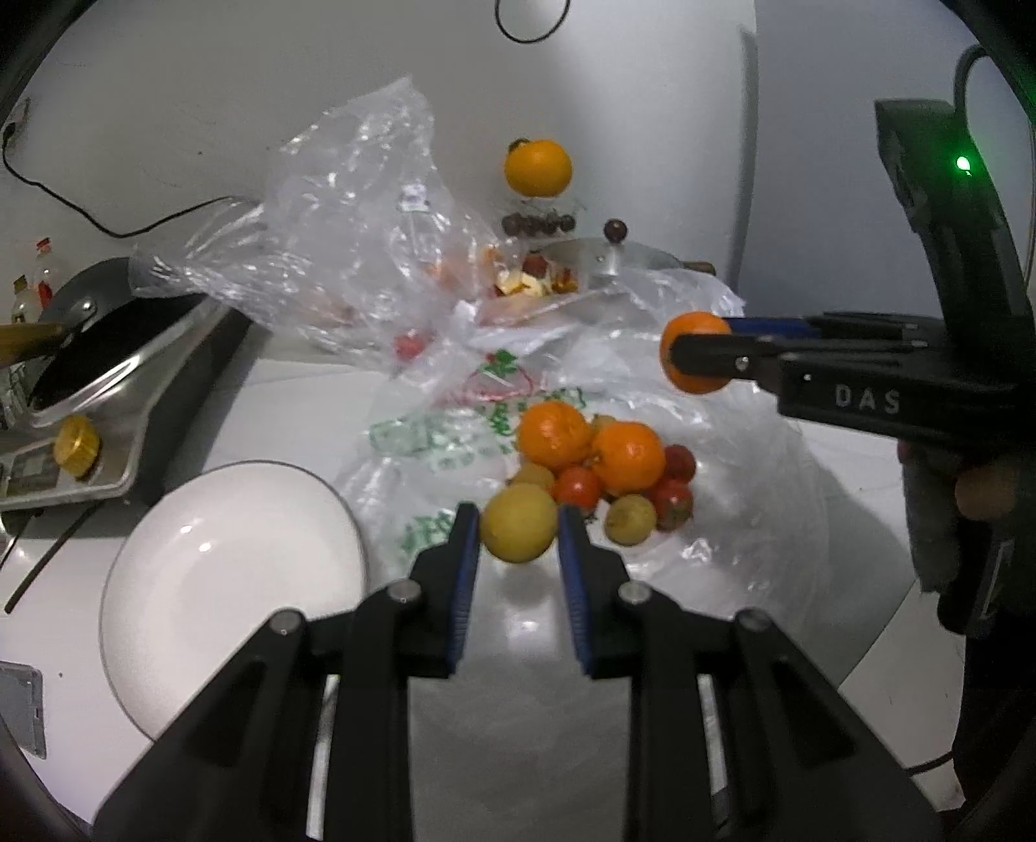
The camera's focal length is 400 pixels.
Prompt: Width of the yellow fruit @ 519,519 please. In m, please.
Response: 0.022 meters.

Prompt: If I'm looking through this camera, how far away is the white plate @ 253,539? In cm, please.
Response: 18.7 centimeters.

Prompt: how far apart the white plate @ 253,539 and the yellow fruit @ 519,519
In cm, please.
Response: 17.7 centimeters.

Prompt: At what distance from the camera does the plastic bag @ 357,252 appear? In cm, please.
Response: 30.1 centimeters.

